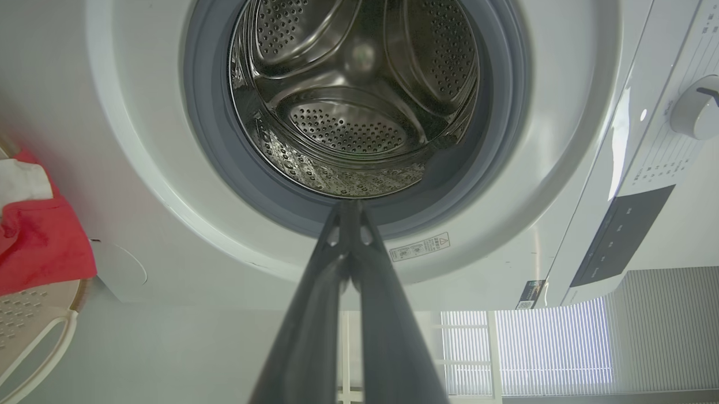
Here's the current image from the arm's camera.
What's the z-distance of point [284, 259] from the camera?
42.4 cm
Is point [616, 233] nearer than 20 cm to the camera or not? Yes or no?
no
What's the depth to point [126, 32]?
25.8 cm
